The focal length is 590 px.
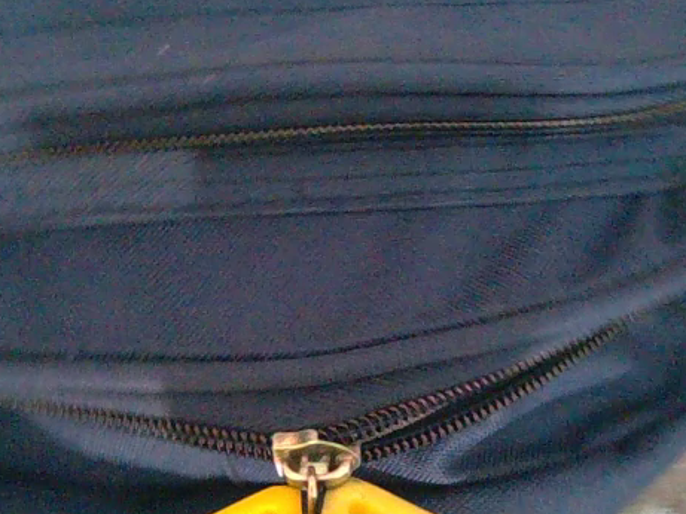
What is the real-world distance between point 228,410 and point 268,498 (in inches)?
1.02

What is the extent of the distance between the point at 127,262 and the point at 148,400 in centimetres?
2.6

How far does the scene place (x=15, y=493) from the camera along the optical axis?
0.12m

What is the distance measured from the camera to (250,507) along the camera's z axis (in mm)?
79

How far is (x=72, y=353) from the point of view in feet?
0.34

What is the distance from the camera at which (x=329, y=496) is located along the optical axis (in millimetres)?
82

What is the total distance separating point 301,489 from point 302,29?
0.277 ft

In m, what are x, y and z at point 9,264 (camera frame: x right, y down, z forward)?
(-0.065, 0.001, 0.110)

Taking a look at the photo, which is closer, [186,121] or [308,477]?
[308,477]

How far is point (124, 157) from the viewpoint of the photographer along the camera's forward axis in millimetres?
110

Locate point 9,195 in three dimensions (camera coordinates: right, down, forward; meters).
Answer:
(-0.064, -0.012, 0.109)

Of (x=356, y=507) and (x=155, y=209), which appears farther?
(x=155, y=209)

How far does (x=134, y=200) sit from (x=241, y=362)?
37mm

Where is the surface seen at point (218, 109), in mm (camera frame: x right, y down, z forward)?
(-24, -28, 111)

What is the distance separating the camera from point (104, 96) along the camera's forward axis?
10.8cm

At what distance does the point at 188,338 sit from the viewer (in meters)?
0.10

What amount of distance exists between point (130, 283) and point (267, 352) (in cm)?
2.9

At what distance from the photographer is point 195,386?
4.05 inches

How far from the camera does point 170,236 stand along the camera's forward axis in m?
0.11

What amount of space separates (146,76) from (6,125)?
2.8 cm
